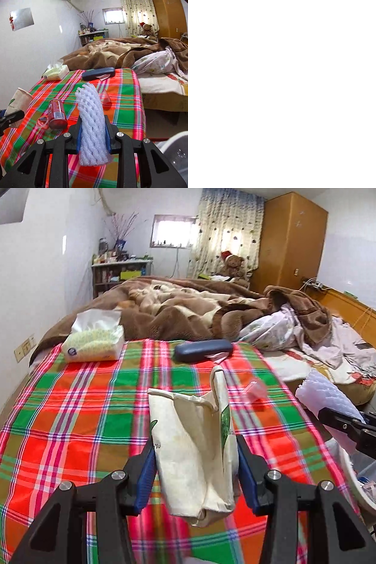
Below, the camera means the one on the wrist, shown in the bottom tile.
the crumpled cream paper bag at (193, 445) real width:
5 centimetres
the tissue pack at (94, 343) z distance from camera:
34 centimetres
